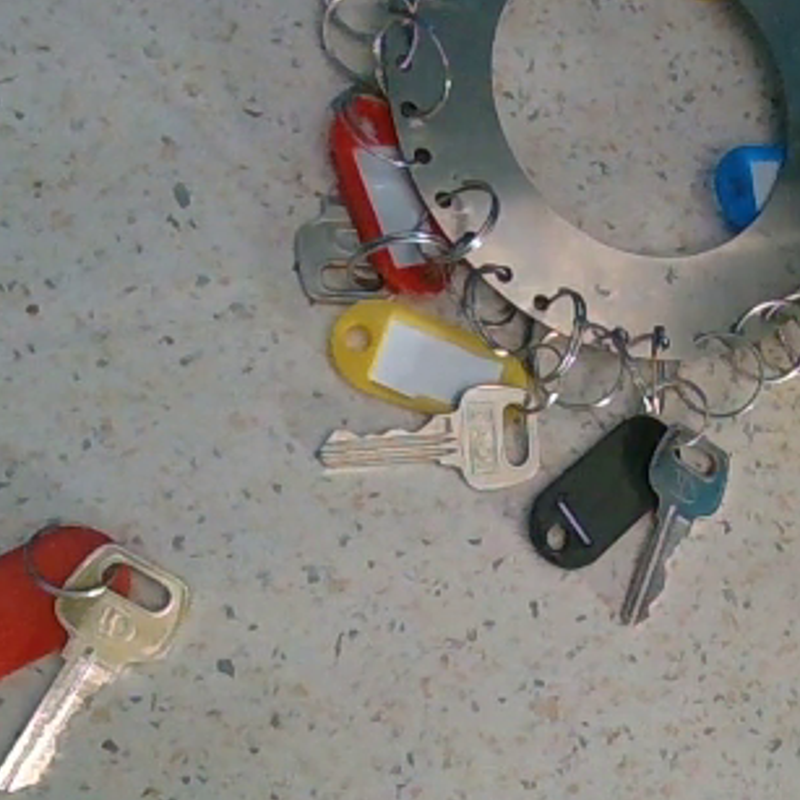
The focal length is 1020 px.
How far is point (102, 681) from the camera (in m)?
0.209
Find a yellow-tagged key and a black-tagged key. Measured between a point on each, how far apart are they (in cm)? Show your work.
Yellow-tagged key: pixel (400, 355), depth ≈ 23.7 cm
Black-tagged key: pixel (595, 501), depth ≈ 25.1 cm
Offset across the image ≈ 5.8 cm
Depth offset = 25.1 - 23.7 = 1.4 cm
Distance = √(offset across the image² + depth offset²) = √(5.8² + 1.4²) = 6.0 cm
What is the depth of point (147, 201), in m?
0.223
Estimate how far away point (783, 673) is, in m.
0.271
